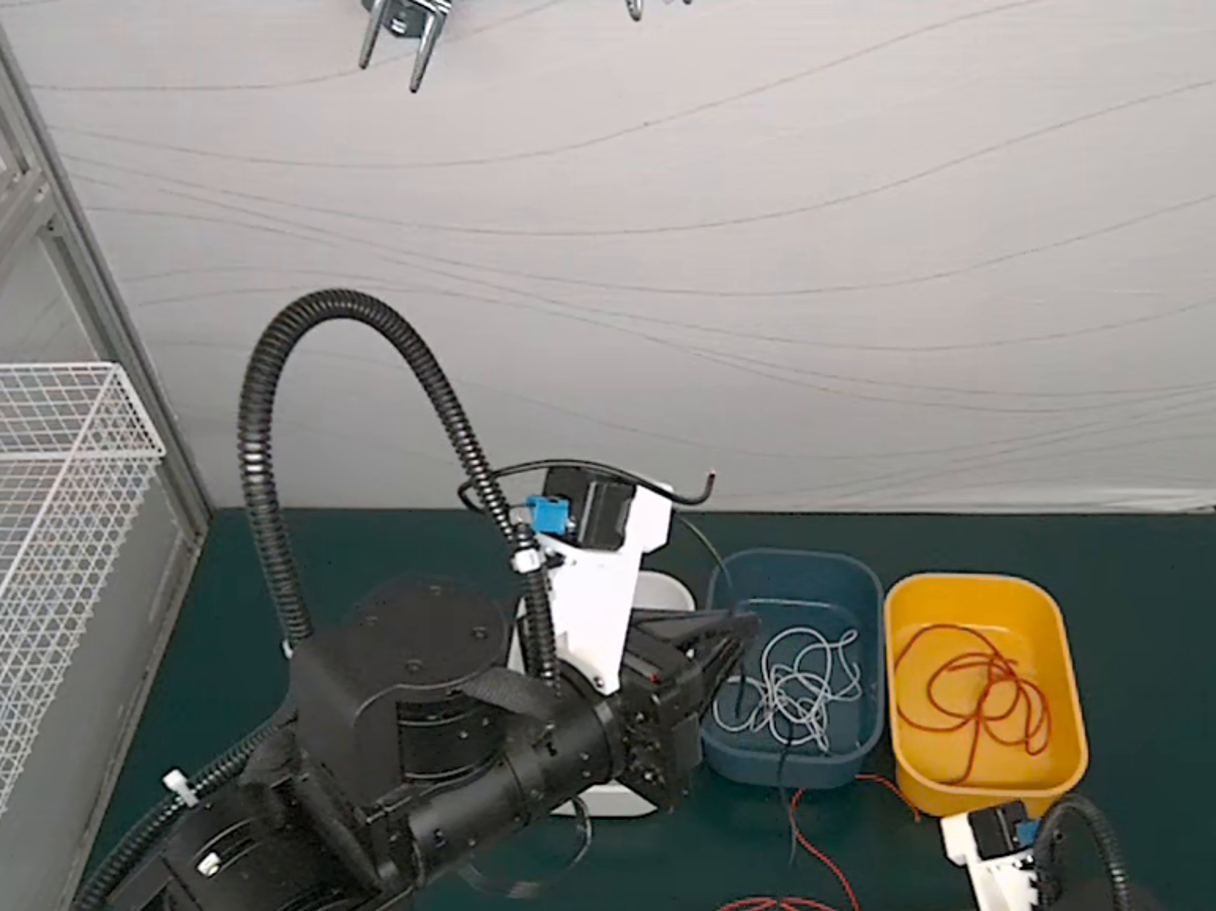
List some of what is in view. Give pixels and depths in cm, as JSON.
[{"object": "red cable in yellow bin", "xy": [948, 675], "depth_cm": 109.7}]
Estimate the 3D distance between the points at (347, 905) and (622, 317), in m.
0.778
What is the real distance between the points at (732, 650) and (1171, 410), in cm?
80.2
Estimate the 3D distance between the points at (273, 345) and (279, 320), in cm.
1.1
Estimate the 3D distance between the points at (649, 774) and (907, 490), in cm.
79.0
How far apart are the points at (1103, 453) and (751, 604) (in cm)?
42.3
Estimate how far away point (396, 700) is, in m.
0.388
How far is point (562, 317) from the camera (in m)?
1.075
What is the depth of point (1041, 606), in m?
1.083
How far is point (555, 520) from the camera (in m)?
0.463
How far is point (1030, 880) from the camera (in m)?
0.705
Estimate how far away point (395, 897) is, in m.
0.417
